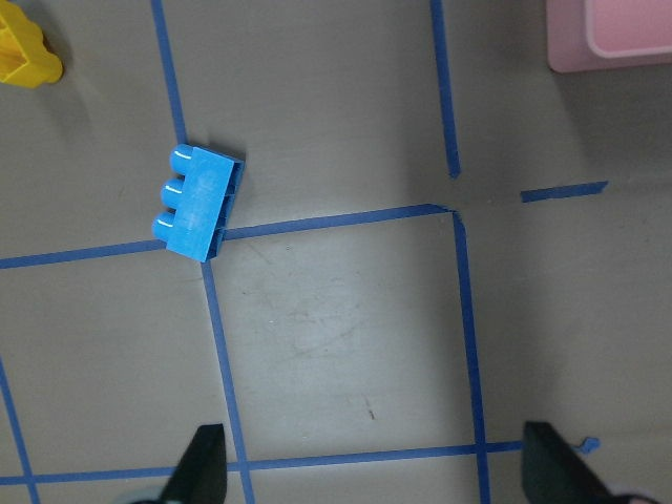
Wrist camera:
The real-world width of the blue block at <200, 196> is close to 2.4 inches.
The object referred to as the blue block at <200, 196> is roughly 3.7 inches long.
